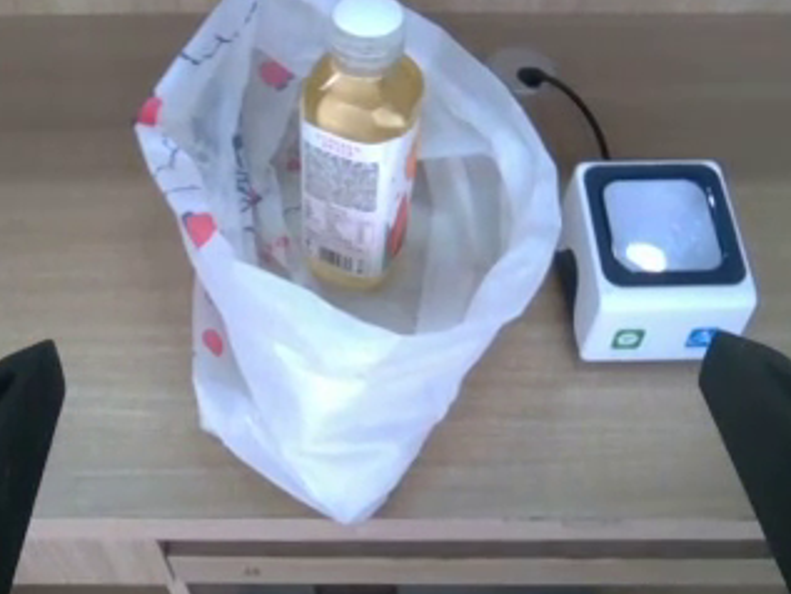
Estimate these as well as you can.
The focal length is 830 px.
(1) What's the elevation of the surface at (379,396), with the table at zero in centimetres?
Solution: 9.1 cm
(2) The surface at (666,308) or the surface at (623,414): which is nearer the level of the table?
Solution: The surface at (623,414)
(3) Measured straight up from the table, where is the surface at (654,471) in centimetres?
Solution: 0.0 cm
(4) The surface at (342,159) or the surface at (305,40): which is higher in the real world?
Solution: The surface at (342,159)
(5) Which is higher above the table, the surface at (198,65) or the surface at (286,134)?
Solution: The surface at (198,65)
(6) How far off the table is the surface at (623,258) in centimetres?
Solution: 5.9 cm
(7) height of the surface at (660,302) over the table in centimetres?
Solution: 5.3 cm
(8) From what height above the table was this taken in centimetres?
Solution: 41.7 cm
